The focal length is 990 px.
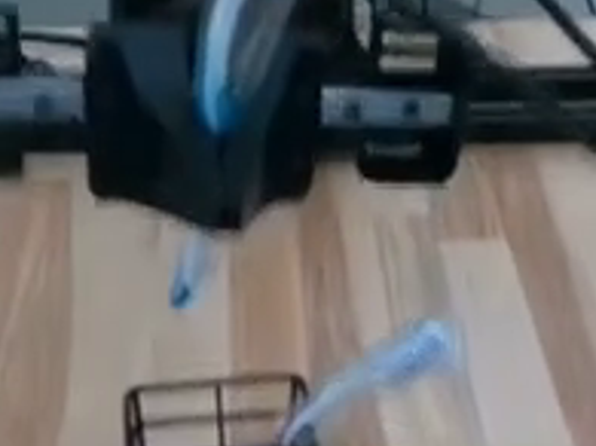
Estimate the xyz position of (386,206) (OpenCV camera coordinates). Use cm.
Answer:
(5.8, -1.0, 66.2)

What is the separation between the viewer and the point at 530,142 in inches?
28.51

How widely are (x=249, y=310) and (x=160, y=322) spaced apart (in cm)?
5.2

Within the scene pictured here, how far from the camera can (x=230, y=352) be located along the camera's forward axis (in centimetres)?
55.3

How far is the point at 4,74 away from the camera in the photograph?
0.318 metres

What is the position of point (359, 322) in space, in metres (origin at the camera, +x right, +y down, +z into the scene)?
(0.035, 0.058, 0.574)

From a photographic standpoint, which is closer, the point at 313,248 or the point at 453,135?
the point at 453,135

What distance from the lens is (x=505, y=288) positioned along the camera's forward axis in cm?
60.2

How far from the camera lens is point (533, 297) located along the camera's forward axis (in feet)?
1.951

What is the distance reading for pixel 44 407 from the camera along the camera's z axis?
516 millimetres

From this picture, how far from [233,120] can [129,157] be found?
0.045m

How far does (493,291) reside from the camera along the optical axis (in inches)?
23.57

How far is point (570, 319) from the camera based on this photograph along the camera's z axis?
58.1cm

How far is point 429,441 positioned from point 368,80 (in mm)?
232

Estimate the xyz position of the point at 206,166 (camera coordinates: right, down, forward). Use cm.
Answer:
(-2.5, -1.5, 27.3)

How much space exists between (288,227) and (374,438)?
178 millimetres

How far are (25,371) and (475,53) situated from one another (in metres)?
0.316

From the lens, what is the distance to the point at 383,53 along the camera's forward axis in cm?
34.5

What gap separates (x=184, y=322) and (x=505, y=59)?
0.369 meters
